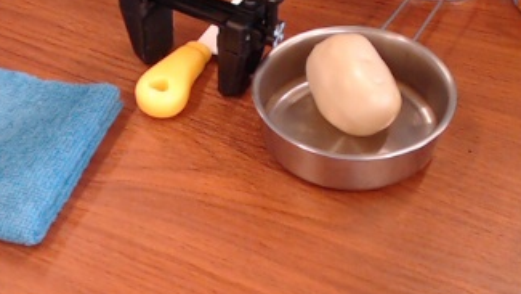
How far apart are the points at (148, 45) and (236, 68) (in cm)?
6.2
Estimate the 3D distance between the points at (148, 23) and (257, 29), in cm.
6.9
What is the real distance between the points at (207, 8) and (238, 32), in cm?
2.6
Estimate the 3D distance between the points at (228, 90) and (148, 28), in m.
0.057
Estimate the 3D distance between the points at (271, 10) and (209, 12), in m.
0.037
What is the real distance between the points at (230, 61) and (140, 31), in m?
0.056
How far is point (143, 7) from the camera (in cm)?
50.8
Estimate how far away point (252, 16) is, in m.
0.477
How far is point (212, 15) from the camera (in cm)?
49.2
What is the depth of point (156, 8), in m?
0.525
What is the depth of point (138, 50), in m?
0.526
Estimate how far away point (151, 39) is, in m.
0.528
